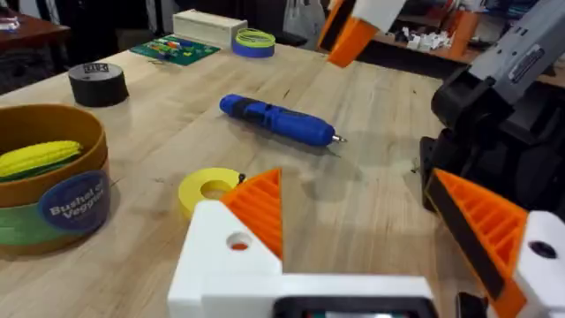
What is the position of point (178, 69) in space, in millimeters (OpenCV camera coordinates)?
(-230, -211, 731)

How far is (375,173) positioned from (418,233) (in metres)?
0.118

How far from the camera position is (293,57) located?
2.915 feet

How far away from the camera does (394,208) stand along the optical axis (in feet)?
1.403

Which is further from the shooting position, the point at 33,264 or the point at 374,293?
the point at 33,264

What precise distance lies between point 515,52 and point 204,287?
418mm

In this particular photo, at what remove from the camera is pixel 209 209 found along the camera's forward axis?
0.490 feet

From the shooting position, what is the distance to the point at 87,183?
0.976 ft

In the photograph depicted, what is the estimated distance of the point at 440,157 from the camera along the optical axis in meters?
0.450

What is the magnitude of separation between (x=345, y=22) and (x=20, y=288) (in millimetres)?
380

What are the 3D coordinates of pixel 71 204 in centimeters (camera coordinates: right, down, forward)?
(-18.9, 3.8, 29.2)

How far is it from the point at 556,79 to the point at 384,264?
1547 millimetres

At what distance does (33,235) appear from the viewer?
286 millimetres

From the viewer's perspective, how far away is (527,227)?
150mm

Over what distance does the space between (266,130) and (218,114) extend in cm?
9.7

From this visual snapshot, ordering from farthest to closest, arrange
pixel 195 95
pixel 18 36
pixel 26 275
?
1. pixel 18 36
2. pixel 195 95
3. pixel 26 275

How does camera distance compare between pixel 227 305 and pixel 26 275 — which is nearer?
pixel 227 305

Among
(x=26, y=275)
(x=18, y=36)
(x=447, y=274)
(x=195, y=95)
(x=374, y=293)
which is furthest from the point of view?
(x=18, y=36)

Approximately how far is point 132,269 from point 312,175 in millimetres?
259

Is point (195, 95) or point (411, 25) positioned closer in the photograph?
point (195, 95)

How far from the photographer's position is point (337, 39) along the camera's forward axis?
1.026 feet

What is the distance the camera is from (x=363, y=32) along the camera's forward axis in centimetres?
27.8

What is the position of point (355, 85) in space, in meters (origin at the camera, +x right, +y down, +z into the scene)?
(0.181, -0.185, 0.774)
